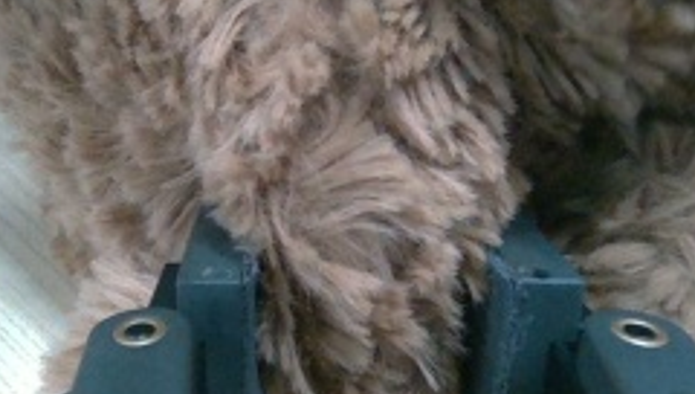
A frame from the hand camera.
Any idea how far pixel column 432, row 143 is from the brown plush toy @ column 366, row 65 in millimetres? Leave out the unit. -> 13
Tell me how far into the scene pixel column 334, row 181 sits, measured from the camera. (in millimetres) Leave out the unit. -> 80
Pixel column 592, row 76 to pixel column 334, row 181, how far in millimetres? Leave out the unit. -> 36
